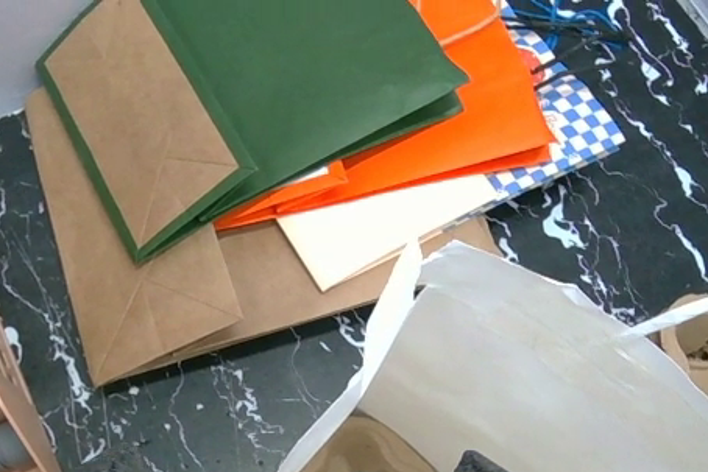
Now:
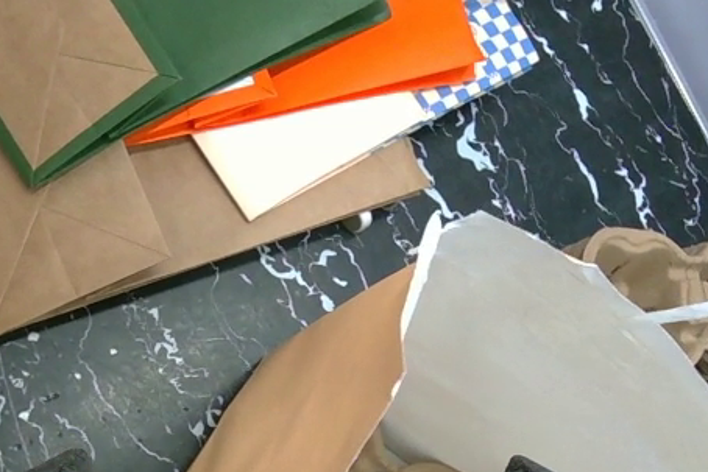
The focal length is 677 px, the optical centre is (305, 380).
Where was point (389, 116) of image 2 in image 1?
[460, 196]
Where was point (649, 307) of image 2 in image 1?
out of view
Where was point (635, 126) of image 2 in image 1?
out of view
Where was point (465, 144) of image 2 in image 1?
[552, 223]
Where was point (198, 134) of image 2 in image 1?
[282, 218]
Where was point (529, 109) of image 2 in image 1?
[623, 189]
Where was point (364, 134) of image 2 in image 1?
[434, 214]
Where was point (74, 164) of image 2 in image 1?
[171, 244]
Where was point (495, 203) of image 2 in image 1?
[584, 278]
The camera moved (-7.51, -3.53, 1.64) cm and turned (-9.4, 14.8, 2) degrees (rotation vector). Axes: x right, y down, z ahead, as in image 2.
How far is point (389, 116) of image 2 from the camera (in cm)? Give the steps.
Same point in image 1: (460, 196)
Lens distortion: small
With the camera's turn undone = (460, 196) rotated by (9.4, -14.8, -2) degrees = (277, 73)
Shift in x = 277 - 389 = -112 px
Pixels from centre = 277 - 305 = -28 px
Depth = (focal length * move right - pixels from centre * move ahead) / shift = (677 * (-7.51) - (-28) * 1.64) / (-112) = (-5084.27 - (-45.92)) / (-112) = -5038.35 / (-112) = 45.0 cm
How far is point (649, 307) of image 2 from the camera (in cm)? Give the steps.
Same point in image 1: out of view, so can't triangulate
Depth ~ 50.3 cm
